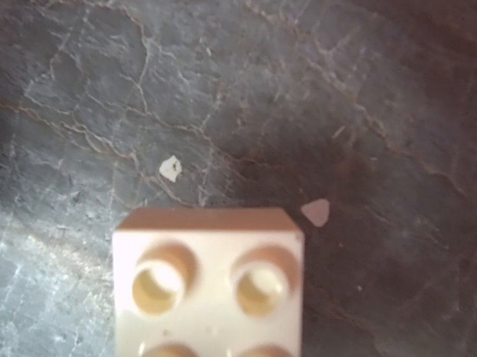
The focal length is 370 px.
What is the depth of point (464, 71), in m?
0.11
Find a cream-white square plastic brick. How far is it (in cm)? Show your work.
Location: (208, 266)
Edge pixels: (116, 317), (301, 317)
Size in pixels = 301 - 116 = 185 px
Real size ≈ 3.1 cm
Distance from the camera = focal length × real size / size in pixels = 370 × 3.1 / 185 = 6.2 cm
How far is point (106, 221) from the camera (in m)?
0.12
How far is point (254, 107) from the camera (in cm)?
11.5
